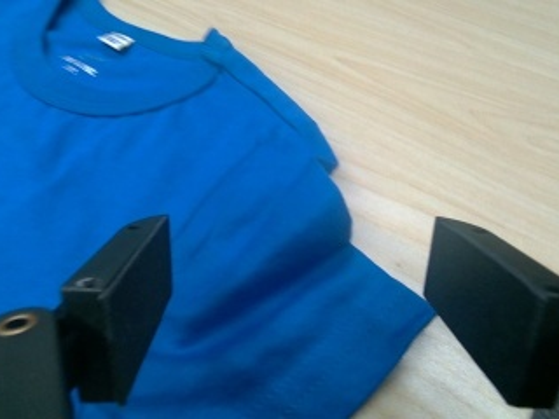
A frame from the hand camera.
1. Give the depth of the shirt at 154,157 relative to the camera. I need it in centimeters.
16.0cm.
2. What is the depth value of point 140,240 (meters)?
0.078m.
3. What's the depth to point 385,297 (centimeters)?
12.7cm.
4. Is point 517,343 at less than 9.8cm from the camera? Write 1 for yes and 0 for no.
1
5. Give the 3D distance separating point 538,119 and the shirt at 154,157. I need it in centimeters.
17.5cm.
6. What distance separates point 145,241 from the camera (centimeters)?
7.8cm.
